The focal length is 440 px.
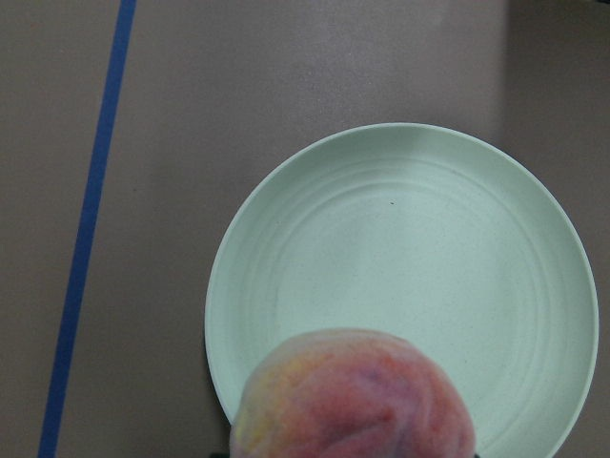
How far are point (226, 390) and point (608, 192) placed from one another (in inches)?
11.09

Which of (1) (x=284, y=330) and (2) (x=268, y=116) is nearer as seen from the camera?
(1) (x=284, y=330)

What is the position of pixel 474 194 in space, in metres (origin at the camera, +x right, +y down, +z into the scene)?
(0.107, -0.021, 0.280)

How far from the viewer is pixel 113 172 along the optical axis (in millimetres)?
279

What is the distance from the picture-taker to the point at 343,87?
11.57 inches

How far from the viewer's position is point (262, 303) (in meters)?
0.266

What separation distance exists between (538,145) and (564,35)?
83mm

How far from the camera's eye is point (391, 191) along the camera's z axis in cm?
28.0

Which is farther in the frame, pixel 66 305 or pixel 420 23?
pixel 420 23

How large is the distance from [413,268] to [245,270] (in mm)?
105

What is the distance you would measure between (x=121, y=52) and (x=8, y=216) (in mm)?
126

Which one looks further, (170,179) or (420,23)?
(420,23)

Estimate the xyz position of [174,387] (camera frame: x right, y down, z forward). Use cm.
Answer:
(-8.0, 9.8, 26.9)

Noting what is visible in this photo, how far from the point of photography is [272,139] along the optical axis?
11.31 inches

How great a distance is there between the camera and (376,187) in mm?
279

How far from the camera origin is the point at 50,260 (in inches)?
10.70

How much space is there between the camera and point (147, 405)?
267mm

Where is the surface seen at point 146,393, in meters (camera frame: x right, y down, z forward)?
(-0.097, 0.101, 0.268)

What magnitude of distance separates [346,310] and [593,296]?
14.7 cm

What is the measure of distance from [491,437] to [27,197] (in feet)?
1.058

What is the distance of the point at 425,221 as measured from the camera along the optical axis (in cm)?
28.1
